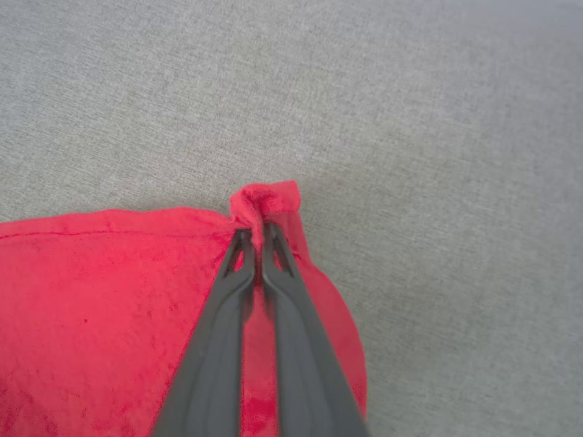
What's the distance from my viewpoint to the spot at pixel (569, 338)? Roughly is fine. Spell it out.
nineteen centimetres
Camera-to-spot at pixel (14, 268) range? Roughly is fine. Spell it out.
fifteen centimetres
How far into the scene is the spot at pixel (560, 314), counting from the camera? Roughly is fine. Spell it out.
nineteen centimetres
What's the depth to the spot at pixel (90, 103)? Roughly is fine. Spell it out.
seventeen centimetres
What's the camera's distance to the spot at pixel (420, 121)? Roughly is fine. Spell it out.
nineteen centimetres
